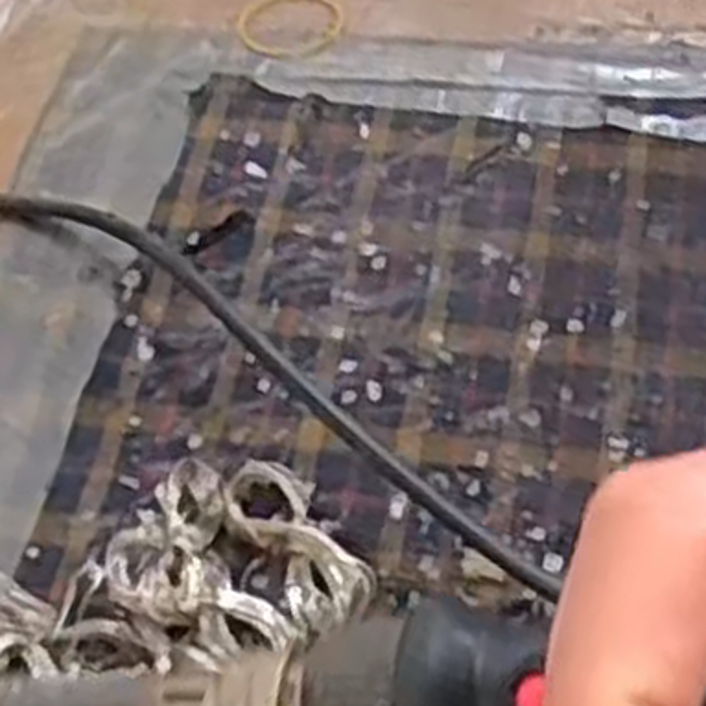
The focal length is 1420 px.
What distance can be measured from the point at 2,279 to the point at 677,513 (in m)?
0.256

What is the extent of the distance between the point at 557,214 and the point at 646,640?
0.749ft

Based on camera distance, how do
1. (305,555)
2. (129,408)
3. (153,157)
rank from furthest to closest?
(153,157)
(129,408)
(305,555)

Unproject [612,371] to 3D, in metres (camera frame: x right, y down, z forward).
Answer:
(0.062, 0.004, 0.339)

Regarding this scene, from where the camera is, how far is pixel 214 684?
183mm

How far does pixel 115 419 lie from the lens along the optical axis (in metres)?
0.349

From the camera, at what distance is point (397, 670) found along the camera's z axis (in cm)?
17.2

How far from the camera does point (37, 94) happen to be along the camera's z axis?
410 millimetres

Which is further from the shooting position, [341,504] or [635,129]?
[635,129]

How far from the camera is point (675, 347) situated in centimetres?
34.1

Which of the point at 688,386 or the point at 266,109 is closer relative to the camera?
the point at 688,386

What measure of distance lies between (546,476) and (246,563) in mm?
70

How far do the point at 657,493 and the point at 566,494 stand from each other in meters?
0.168

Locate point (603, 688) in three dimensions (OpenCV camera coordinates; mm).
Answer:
(26, 34, 147)

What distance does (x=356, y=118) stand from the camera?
1.278 ft

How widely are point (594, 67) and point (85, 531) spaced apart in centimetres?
18.6

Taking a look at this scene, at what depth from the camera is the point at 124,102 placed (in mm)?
403

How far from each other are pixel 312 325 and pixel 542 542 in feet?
0.265

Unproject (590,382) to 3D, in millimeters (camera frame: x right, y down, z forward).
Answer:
(57, 7, 338)

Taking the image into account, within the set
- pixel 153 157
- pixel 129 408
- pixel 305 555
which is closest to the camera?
pixel 305 555

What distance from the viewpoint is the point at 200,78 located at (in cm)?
40.3

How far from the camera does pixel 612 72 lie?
0.390 meters
